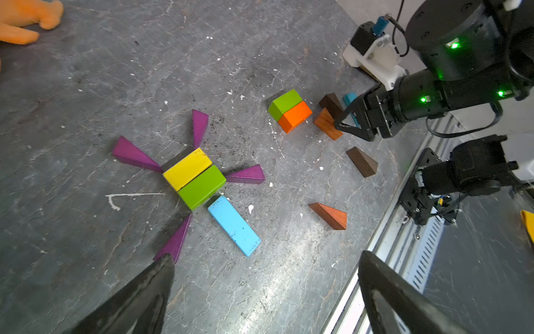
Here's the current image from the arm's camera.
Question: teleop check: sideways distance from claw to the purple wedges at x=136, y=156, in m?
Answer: Should be 0.168 meters left.

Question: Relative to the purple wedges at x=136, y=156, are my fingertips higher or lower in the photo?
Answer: The fingertips are lower in the photo.

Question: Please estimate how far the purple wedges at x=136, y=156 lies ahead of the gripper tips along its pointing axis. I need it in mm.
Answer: 156 millimeters from the fingertips.

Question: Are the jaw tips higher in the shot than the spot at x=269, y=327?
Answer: Yes.

